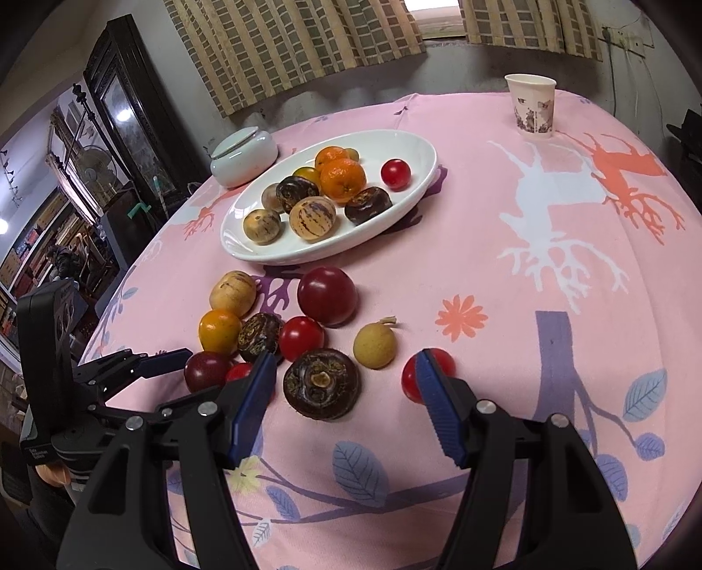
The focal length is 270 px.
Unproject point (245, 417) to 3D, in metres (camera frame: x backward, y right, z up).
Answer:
(-0.076, -0.034, -0.043)

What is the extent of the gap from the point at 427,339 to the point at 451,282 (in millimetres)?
47

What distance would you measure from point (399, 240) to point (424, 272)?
0.04m

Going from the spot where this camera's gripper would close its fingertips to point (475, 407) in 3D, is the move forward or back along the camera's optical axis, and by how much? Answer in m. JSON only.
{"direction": "back", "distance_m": 0.056}

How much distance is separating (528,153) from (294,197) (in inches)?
10.80

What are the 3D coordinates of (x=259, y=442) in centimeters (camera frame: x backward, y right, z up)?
(-15.1, -5.8, -10.3)

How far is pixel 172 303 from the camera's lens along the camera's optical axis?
11.46 inches

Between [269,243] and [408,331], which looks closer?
[408,331]

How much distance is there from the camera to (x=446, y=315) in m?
0.17

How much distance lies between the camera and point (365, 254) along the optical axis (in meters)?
0.22

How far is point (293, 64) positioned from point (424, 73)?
1.645ft

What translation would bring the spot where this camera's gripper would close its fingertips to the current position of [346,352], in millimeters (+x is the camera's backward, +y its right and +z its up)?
(-45, -2, -7)

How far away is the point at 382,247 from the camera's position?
223 mm

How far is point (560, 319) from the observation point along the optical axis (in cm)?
12.9

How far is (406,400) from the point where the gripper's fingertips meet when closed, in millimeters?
45

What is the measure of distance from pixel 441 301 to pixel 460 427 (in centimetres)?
11.3

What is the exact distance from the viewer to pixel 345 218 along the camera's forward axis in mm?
257

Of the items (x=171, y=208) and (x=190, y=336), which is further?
(x=171, y=208)

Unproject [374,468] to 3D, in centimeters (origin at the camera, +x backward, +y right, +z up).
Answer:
(-12.1, 1.4, -9.9)

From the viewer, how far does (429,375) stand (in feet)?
0.33

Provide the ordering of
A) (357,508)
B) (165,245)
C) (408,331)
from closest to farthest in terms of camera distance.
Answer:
1. (357,508)
2. (408,331)
3. (165,245)

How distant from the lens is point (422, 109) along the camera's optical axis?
389 mm

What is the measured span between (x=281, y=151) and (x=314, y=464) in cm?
52.8

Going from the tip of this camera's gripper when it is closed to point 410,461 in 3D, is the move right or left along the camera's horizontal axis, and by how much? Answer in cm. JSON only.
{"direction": "right", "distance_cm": 3.2}

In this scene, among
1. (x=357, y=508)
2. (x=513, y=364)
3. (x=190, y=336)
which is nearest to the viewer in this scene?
(x=357, y=508)

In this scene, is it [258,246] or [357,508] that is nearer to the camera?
[357,508]

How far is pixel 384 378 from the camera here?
0.507 feet
